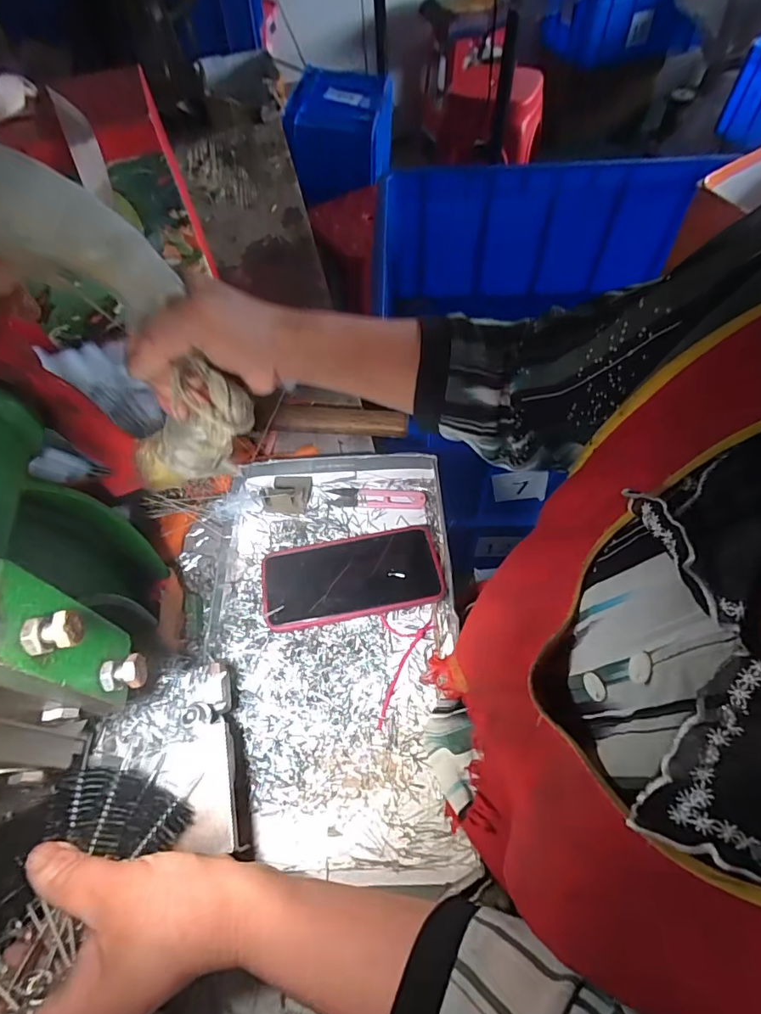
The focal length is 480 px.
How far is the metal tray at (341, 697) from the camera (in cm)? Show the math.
Edges: (324, 458), (352, 885)
True size ≈ 37.2 cm
Apparent size = √((352 − 324)² + (885 − 458)²) = 428 px
Distance from the camera = focal length × true size ÷ apparent size = 480 × 37.2 ÷ 428 = 41.7 cm
